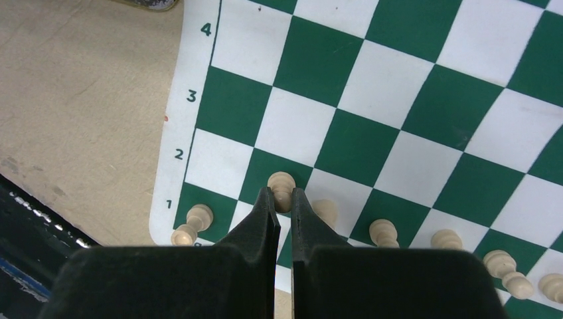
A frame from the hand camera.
Prompt: Point [392, 24] is less than 30 centimeters from camera, true? Reply YES or NO.
Response: YES

Prompt: Point [482, 115] is less than 20 centimeters from camera, true? Reply YES or NO.
Response: YES

Prompt: Point [453, 187] is less than 8.5 centimeters from camera, true? Reply YES or NO.
Response: NO

Prompt: Point [342, 111] is less than 10 centimeters from camera, true? Reply YES or NO.
Response: NO

